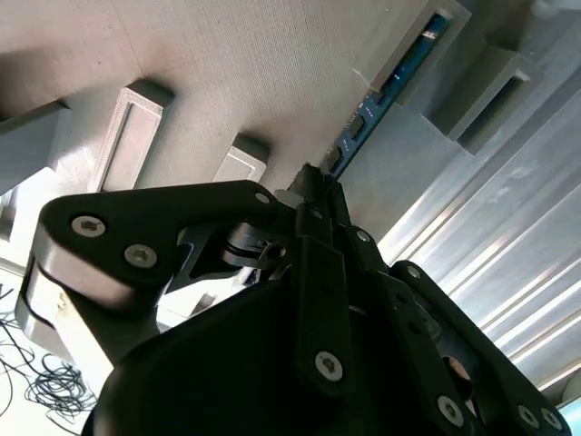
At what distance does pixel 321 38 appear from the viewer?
0.457ft

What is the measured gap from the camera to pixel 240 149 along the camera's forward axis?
0.499 ft

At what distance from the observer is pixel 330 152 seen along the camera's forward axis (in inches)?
6.22

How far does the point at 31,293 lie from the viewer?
0.08 metres

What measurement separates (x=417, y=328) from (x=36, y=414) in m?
2.04

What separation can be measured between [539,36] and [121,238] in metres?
0.16

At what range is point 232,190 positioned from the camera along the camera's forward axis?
0.11 metres

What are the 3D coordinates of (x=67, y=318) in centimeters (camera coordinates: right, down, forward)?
(-4.6, 2.1, 7.4)

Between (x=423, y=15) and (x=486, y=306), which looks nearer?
(x=423, y=15)

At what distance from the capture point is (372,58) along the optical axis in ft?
0.45

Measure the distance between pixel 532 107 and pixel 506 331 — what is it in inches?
5.80

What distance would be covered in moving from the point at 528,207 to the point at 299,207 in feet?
0.44

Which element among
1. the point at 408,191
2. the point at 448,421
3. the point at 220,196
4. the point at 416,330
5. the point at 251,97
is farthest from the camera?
the point at 408,191

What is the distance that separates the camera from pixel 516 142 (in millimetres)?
164

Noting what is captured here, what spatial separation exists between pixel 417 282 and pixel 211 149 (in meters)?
0.10

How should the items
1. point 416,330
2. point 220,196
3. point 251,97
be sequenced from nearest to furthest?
1. point 416,330
2. point 220,196
3. point 251,97

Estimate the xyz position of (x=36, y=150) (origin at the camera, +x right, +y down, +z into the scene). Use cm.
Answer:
(-10.7, -2.8, 15.1)

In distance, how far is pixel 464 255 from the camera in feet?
0.65

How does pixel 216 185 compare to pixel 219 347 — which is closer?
pixel 219 347

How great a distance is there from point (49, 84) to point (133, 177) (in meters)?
0.05

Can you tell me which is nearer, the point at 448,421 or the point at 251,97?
the point at 448,421

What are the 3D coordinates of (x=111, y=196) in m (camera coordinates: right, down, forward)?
(-0.043, -0.005, 0.087)

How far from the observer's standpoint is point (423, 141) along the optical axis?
0.525 ft
